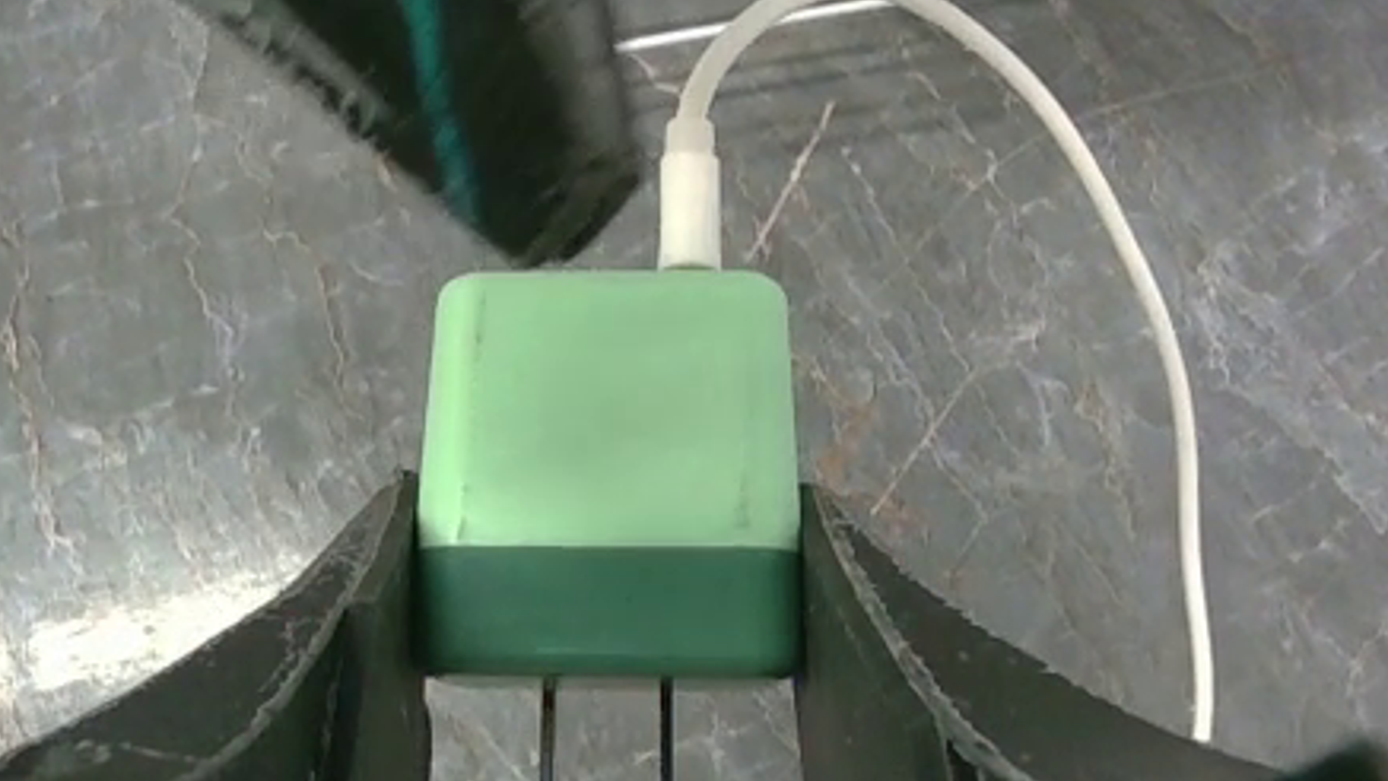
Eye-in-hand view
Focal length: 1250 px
**Question:** Any idea how wide the green plug is?
(A) 380 mm
(B) 179 mm
(C) 85 mm
(D) 40 mm
**Answer:** D

